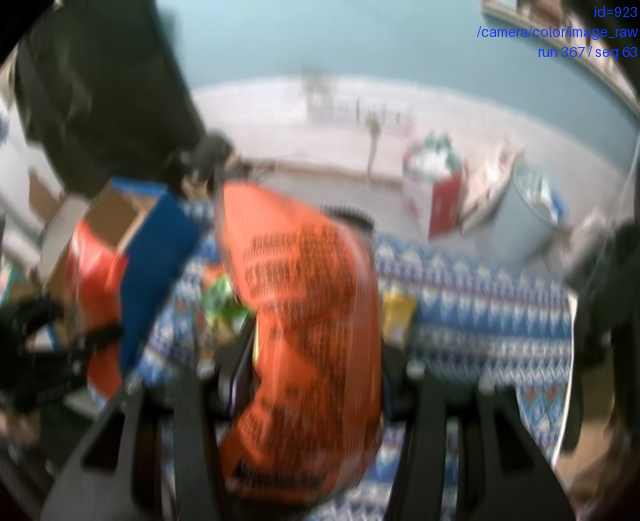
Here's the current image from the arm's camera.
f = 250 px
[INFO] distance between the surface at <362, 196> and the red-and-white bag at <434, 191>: 13.6 inches.
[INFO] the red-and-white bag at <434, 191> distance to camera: 22.7 inches.
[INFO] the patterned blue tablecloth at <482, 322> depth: 10.7 inches.
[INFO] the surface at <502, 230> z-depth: 25.4 inches.
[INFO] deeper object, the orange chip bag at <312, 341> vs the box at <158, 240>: The box.
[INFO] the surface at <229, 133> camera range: 35.7 inches.
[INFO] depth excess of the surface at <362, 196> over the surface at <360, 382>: 32.1 inches.
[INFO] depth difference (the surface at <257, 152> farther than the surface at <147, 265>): 26.7 inches.
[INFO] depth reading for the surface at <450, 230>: 29.2 inches.
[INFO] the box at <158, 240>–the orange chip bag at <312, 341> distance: 12.9 inches.
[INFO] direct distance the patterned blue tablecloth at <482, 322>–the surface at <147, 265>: 18.2 inches.
